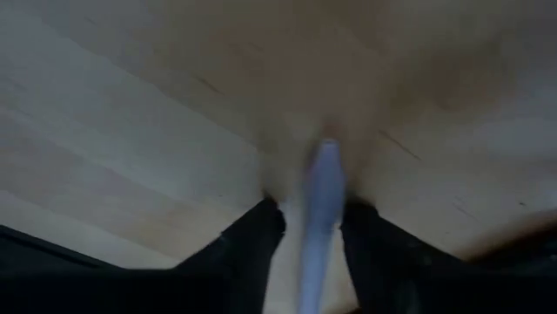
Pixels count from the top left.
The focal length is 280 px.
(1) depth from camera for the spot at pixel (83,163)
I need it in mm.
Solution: 90
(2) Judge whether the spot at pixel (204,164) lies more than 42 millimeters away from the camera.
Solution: Yes.
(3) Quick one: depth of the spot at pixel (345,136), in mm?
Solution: 73
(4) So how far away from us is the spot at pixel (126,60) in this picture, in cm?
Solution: 6.7
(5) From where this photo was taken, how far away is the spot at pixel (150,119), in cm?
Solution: 7.7
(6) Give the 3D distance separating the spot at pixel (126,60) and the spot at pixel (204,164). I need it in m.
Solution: 0.034
